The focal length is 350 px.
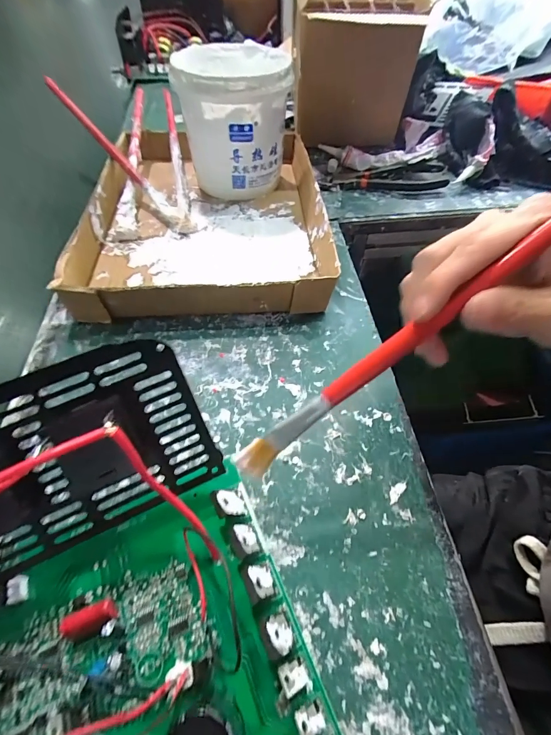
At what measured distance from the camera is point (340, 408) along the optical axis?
9.97 inches

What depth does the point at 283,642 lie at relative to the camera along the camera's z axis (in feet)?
0.522

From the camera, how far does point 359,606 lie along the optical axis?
0.183 metres

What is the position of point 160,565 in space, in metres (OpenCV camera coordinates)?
(-0.063, 0.108, 0.191)

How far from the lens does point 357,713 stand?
159 mm

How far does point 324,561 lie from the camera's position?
7.72 inches

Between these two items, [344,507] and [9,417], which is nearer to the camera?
[9,417]

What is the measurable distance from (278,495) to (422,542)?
0.288 ft

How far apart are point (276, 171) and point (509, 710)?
47.6cm

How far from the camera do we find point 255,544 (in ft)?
0.617

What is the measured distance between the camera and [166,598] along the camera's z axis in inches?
7.14

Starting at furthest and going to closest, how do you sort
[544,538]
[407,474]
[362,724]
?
[544,538], [407,474], [362,724]

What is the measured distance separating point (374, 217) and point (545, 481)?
34.4 cm

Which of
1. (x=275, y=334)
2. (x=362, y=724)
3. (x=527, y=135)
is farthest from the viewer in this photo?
(x=527, y=135)

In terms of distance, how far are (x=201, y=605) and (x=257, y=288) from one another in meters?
0.214

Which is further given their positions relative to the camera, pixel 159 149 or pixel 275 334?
pixel 159 149

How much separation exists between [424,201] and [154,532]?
1.437 feet

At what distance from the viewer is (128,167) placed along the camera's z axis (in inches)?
15.34

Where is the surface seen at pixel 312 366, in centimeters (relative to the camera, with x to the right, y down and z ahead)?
(2.9, -0.1, 27.6)

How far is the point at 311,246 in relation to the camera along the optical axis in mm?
362

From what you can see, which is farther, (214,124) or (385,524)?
(214,124)

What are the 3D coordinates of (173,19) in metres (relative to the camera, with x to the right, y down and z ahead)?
(-0.195, -0.668, 0.672)

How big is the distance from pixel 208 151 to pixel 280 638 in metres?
0.418
